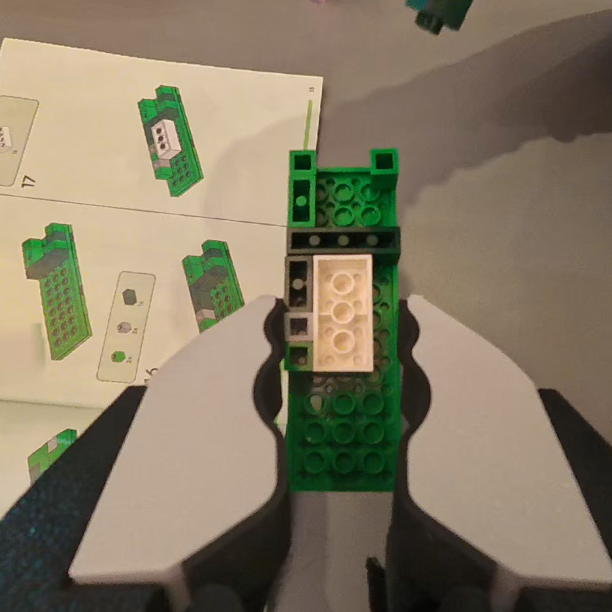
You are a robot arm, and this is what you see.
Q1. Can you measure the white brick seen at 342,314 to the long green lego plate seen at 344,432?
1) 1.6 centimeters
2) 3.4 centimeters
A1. 2

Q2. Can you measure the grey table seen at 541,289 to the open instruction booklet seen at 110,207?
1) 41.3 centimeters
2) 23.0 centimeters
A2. 2

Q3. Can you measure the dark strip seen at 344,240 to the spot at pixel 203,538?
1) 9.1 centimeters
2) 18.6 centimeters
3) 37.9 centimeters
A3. 1

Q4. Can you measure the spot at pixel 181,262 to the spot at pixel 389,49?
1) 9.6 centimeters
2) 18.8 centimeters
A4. 2

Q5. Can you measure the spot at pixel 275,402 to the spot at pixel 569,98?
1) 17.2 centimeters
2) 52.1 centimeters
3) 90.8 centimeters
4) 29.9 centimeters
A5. 4

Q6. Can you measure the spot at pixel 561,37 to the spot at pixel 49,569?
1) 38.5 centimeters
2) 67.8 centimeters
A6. 1

